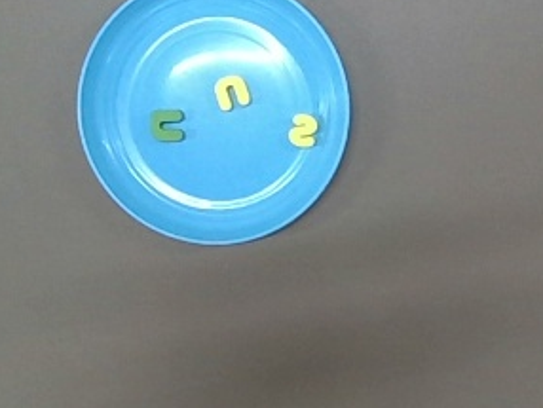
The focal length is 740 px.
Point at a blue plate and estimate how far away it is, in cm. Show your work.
Location: (213, 82)
Opposite edges: (78, 108), (348, 108)
Apparent size = 348 - 78 = 270 px
Physical size ≈ 19.7 cm
Distance from the camera = focal length * physical size / apparent size = 740 * 19.7 / 270 = 54.0 cm
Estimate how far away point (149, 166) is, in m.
0.553
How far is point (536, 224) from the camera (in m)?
0.571
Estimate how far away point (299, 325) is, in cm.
57.7
